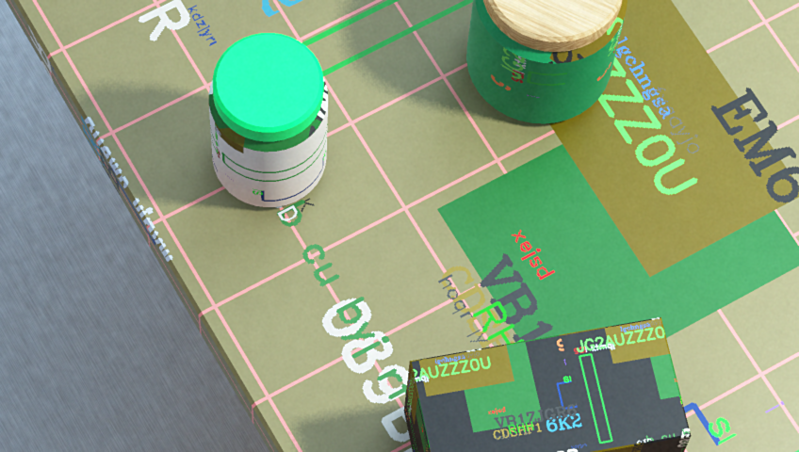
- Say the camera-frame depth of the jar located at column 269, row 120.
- 4.4 feet
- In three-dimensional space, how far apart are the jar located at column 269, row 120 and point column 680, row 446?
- 0.9 feet
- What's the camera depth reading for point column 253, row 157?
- 4.5 feet
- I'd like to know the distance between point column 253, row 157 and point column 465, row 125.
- 0.5 feet
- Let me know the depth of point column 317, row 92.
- 4.5 feet
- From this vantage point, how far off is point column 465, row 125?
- 4.8 feet
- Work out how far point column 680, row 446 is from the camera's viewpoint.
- 4.4 feet
